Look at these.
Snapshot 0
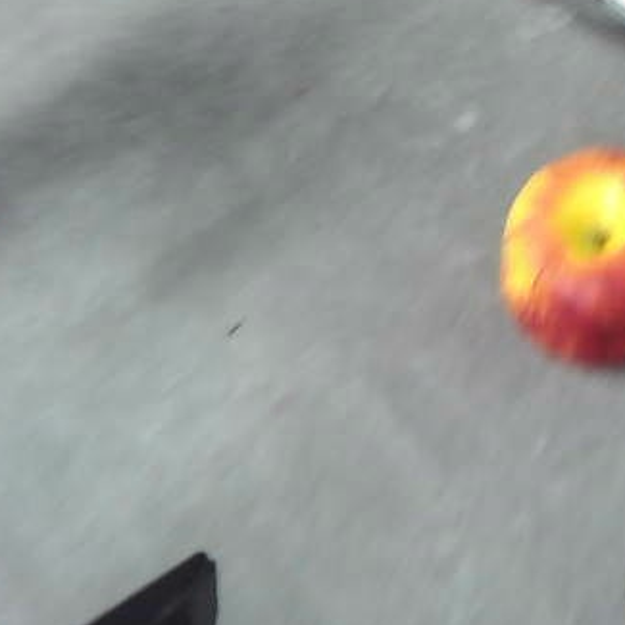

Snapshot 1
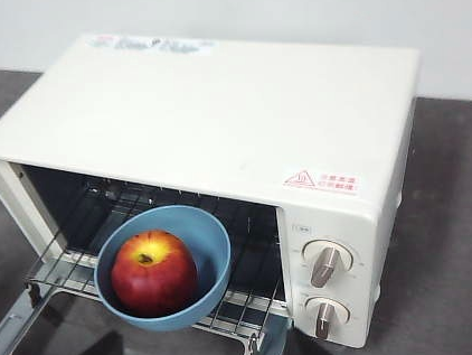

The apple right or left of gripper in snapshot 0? right
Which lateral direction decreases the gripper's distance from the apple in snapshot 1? left
